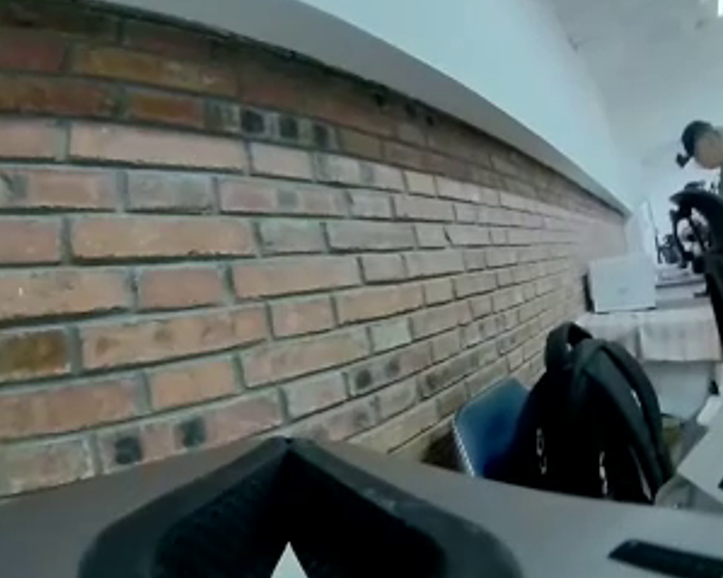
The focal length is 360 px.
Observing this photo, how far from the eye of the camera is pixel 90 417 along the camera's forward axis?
1.001 feet

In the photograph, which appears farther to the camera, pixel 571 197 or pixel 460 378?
pixel 571 197

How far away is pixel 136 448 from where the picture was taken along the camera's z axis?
33.7 cm

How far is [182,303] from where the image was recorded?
39.3 centimetres

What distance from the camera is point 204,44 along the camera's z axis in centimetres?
43.4

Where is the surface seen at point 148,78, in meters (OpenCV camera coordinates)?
(-0.264, -0.276, 0.374)

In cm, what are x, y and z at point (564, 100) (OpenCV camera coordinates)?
(95.1, -82.6, 150.2)

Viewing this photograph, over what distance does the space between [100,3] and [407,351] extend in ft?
2.449

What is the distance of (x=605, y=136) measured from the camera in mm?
2699

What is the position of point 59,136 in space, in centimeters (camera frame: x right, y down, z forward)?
(-32.7, -17.1, 29.4)

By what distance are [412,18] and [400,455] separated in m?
0.793

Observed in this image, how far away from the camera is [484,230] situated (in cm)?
98.6

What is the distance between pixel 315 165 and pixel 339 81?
208mm

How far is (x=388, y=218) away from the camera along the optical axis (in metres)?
0.688

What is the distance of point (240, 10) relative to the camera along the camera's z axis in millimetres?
378

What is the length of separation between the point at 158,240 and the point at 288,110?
1.017ft

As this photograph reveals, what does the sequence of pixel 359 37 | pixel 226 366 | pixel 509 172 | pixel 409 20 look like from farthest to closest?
pixel 509 172, pixel 409 20, pixel 359 37, pixel 226 366

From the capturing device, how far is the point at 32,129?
27.3cm

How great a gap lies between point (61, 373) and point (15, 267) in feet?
0.398

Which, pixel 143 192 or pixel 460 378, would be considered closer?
pixel 143 192

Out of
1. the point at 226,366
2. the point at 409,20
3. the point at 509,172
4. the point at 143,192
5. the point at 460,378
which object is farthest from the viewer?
the point at 509,172

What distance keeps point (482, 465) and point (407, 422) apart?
0.504ft
